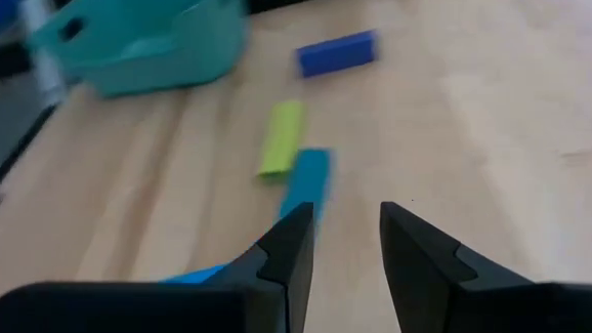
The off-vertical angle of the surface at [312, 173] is 86°.
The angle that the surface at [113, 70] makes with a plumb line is 5°.
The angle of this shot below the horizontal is 47°.
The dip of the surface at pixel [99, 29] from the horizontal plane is 88°.
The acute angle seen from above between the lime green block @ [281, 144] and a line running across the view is 83°.
